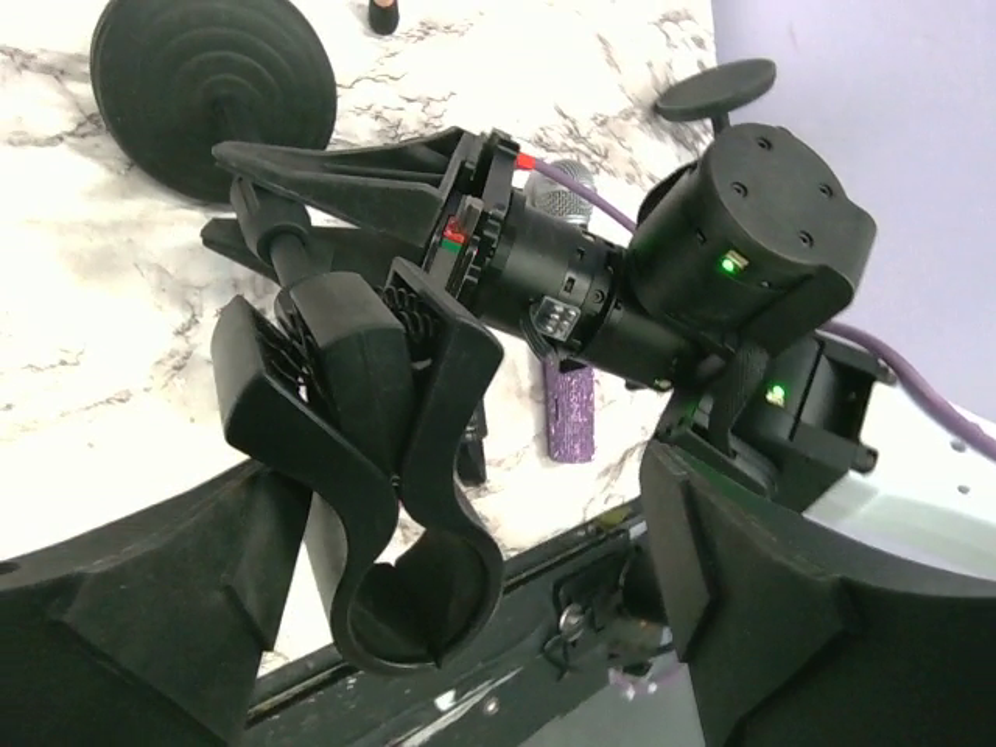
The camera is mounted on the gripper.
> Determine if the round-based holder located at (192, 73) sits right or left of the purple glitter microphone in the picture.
left
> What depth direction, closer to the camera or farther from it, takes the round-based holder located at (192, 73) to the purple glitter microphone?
farther
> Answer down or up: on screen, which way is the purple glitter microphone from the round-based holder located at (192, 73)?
down
